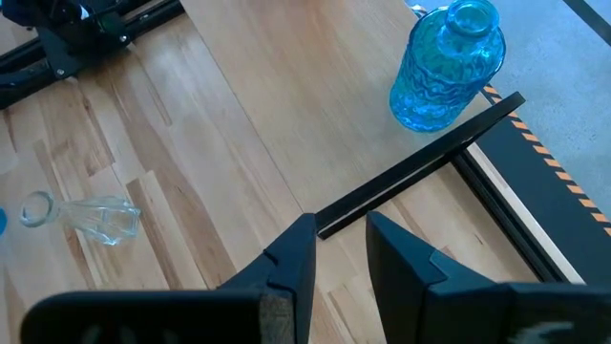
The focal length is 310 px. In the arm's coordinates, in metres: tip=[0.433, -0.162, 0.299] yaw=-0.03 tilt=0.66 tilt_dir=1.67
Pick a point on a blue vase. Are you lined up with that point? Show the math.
Blue vase: at (454, 52)
Spot straight below the gripper: (343, 255)
Gap right in the image ≈ 0.073 m
Gap up in the image ≈ 0.113 m
Image right, in the arm's axes = (cos(yaw), sin(yaw)) = (cos(-0.03), sin(-0.03)) = (1.000, -0.030)
Image up, in the arm's axes = (-sin(yaw), cos(yaw)) = (0.030, 1.000)
Move = gap right · image right + gap up · image up = 0.073 · (1.000, -0.030) + 0.113 · (0.030, 1.000) = (0.076, 0.111) m
New position = tip + move = (0.433, -0.162) + (0.076, 0.111) = (0.509, -0.051) m
Length of the move = √(0.076² + 0.111²) = 0.135 m
Lined up (within 0.02 m)? 0.135 ≥ 0.02, so no
